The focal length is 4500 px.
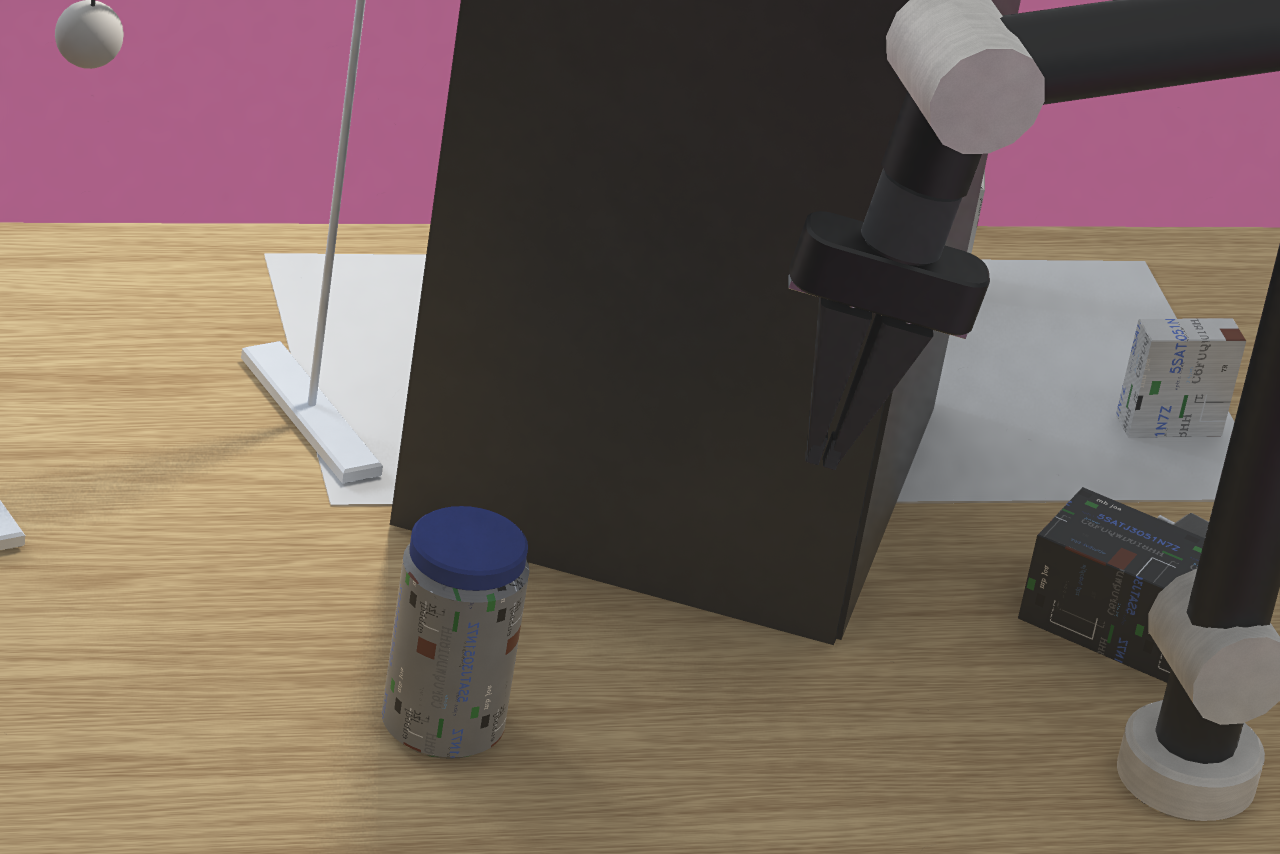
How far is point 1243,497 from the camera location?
274.6 centimetres

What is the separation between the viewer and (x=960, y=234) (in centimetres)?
305.3

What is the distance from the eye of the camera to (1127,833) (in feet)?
9.316

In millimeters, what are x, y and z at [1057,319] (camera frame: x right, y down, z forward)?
(310, -80, 3346)

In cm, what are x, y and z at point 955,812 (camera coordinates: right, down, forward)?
(19.9, 24.3, 283.2)

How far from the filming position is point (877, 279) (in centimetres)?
257.5

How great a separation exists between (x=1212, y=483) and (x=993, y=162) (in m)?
2.276

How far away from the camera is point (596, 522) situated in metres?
2.959

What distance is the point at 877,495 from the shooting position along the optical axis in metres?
2.948

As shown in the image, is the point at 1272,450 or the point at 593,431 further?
the point at 593,431

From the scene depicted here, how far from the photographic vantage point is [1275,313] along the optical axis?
2.682 m

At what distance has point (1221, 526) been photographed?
276.7 centimetres

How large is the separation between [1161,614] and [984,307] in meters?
0.552

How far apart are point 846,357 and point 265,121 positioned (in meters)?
2.741

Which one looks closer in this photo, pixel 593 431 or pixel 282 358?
pixel 593 431

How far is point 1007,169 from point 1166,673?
8.191ft

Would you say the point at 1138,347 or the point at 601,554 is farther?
the point at 1138,347
